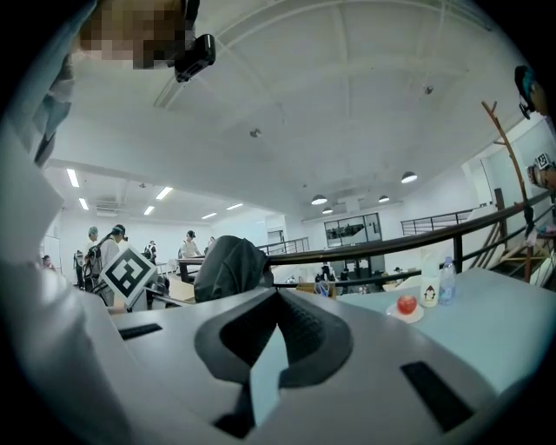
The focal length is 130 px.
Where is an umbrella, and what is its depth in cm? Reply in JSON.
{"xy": [231, 268], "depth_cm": 19.4}
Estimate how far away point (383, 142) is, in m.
2.801
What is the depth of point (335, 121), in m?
2.384
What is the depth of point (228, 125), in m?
2.238
